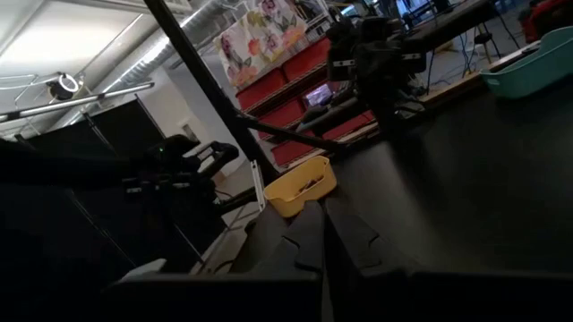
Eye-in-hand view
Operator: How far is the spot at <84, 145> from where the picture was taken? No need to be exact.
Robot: 232 cm
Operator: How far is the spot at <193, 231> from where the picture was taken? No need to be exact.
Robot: 298 cm
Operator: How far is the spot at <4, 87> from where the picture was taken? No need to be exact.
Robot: 335 cm
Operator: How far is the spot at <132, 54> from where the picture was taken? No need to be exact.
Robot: 446 cm
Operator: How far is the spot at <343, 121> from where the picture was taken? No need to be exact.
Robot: 107 cm
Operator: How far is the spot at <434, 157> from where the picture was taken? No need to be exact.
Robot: 50 cm
